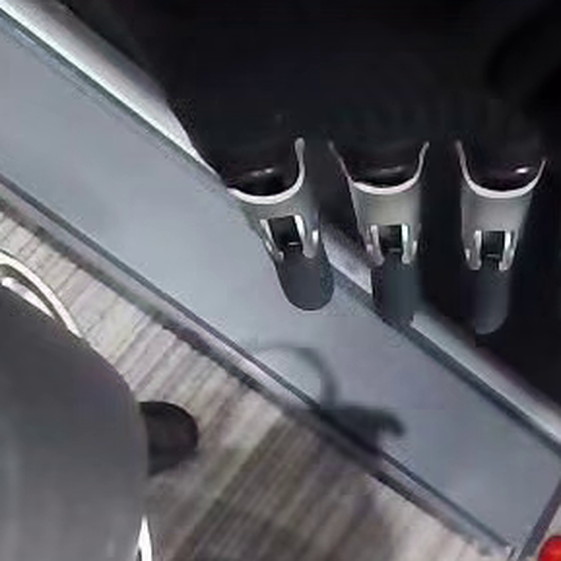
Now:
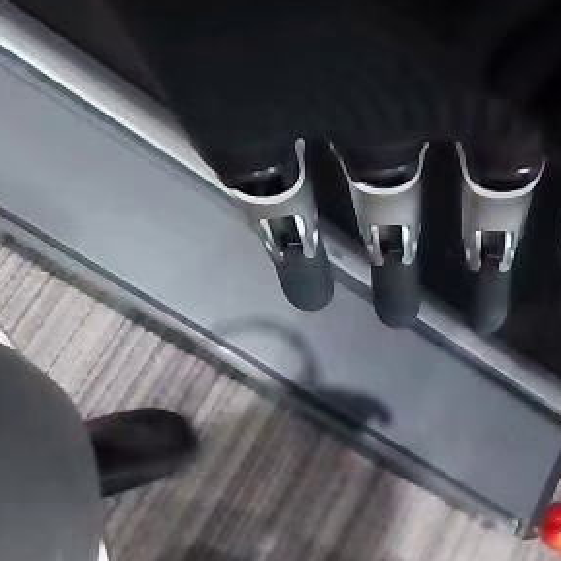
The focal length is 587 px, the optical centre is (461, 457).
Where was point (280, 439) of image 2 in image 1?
[283, 446]
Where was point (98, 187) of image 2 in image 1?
[128, 186]
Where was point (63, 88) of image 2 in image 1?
[105, 90]
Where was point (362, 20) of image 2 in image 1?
on the gripper
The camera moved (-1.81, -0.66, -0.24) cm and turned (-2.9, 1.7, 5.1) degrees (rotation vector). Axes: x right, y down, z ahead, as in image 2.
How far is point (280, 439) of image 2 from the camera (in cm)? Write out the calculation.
Same point in image 1: (283, 446)
Lens distortion: small
Corrected for the turn = (283, 446) rotated by (2.9, -1.7, -5.1) degrees = (262, 433)
Disparity in x = 262 − 280 = -18 px
Pixels from centre = 262 − 461 = -199 px
Depth = (focal length × move right − pixels from centre × move ahead) / disparity = (587 × (-1.81) − (-199) × (-0.24)) / (-18) = (-1062.47 − 47.76) / (-18) = -1110.23 / (-18) = 61.7 cm
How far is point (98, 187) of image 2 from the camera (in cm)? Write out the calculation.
Same point in image 1: (128, 186)
Lens distortion: small
Corrected for the turn = (128, 186) rotated by (2.9, -1.7, -5.1) degrees = (71, 177)
Disparity in x = 71 − 98 = -27 px
Pixels from centre = 71 − 461 = -390 px
Depth = (focal length × move right − pixels from centre × move ahead) / disparity = (587 × (-1.81) − (-390) × (-0.24)) / (-27) = (-1062.47 − 93.6) / (-27) = -1156.07 / (-27) = 42.8 cm
